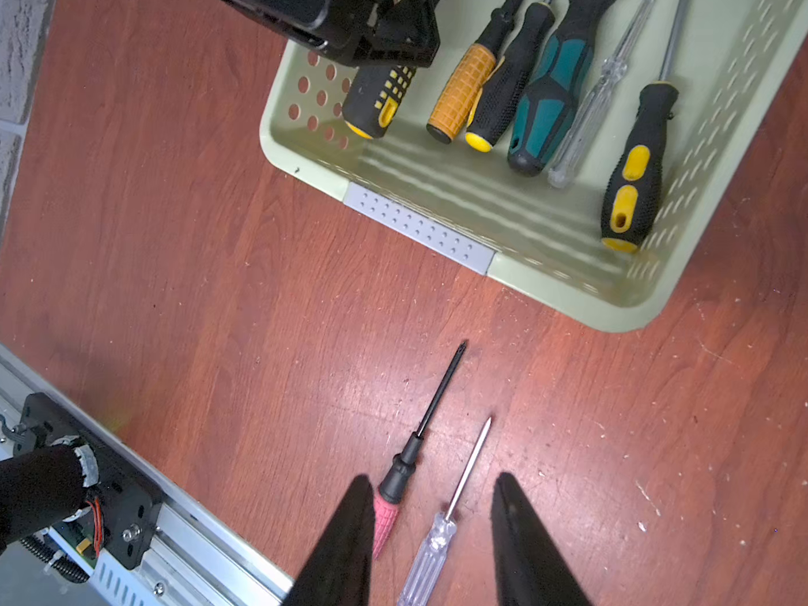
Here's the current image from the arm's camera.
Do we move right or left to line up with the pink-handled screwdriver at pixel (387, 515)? left
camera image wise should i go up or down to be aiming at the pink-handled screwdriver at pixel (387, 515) down
